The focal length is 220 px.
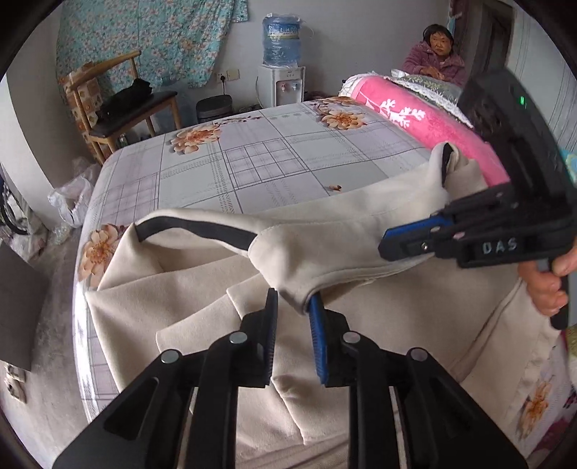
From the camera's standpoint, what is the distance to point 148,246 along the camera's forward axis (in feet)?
0.58

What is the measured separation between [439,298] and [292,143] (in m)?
0.29

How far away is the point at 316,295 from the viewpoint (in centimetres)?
11.5

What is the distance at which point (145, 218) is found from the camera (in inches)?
6.87

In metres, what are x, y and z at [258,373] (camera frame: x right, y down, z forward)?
(-0.010, 0.046, 0.067)

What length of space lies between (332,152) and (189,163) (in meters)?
0.21

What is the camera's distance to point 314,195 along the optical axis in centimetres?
25.0

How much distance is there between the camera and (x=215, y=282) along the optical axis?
0.559ft

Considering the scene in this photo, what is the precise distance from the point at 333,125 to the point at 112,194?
39.0 cm

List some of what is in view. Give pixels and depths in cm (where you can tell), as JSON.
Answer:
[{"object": "bed", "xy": [274, 170], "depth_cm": 27.7}, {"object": "rolled pink blanket", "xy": [426, 119], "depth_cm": 35.3}, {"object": "seated person", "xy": [436, 54]}, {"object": "wooden chair", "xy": [149, 106], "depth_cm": 67.5}, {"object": "water dispenser", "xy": [281, 58]}, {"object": "large cream coat", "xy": [202, 318], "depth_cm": 14.0}]

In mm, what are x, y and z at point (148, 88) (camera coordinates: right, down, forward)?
(-692, -765, 731)

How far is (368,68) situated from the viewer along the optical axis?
1471mm

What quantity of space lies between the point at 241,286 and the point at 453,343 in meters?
0.18

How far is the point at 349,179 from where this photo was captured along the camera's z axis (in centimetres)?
27.0

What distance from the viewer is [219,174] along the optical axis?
0.27m

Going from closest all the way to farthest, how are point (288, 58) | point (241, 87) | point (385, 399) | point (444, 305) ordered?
point (385, 399), point (444, 305), point (288, 58), point (241, 87)

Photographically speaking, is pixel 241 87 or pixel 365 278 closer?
pixel 365 278

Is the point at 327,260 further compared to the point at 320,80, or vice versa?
the point at 320,80
